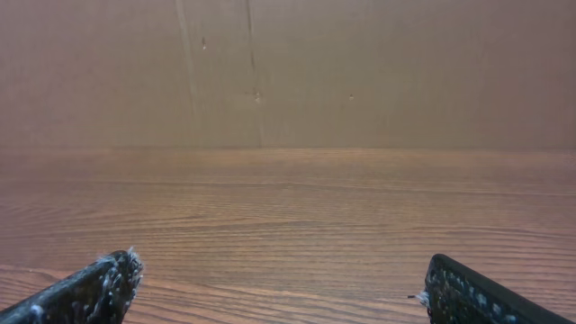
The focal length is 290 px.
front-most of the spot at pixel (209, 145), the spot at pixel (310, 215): The spot at pixel (310, 215).
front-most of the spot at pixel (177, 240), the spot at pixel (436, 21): The spot at pixel (177, 240).
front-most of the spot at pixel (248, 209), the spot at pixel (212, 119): The spot at pixel (248, 209).
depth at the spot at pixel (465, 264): 32.3 cm.
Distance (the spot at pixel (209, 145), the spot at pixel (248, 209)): 28.6 cm.
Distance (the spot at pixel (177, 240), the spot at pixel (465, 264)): 35.2 cm.
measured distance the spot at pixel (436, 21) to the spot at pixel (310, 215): 40.7 cm.
